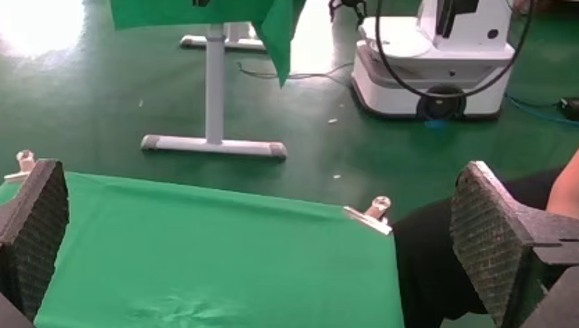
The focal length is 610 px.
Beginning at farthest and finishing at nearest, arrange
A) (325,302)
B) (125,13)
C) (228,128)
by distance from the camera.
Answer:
(228,128)
(125,13)
(325,302)

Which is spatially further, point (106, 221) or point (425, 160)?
point (425, 160)

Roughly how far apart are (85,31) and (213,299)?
106.24 inches

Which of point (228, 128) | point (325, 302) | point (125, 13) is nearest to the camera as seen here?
point (325, 302)

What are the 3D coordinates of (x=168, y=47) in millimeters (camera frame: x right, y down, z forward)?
(-612, -585, 2988)

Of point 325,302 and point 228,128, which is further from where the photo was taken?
point 228,128

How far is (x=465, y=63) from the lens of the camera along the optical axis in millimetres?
2368

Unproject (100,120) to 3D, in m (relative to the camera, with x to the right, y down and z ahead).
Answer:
(-0.768, -0.177, 2.383)

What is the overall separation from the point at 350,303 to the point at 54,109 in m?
2.017

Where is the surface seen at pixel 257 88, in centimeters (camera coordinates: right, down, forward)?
(-14.5, -32.9, 261.9)

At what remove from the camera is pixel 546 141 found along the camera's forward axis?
2457mm

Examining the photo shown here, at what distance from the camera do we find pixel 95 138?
2.280 m

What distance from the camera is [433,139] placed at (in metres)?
2.397

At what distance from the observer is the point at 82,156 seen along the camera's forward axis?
217.1 centimetres

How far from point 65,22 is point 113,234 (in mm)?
2702

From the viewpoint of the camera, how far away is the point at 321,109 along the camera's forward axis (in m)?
2.520

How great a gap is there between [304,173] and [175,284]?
4.648 feet

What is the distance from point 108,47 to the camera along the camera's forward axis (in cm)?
293.8

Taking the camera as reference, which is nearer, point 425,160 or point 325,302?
point 325,302

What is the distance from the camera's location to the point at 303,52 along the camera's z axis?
2.975 metres

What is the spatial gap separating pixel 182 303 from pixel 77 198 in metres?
0.247

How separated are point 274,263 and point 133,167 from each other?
145.4cm

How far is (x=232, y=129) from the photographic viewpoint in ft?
7.595
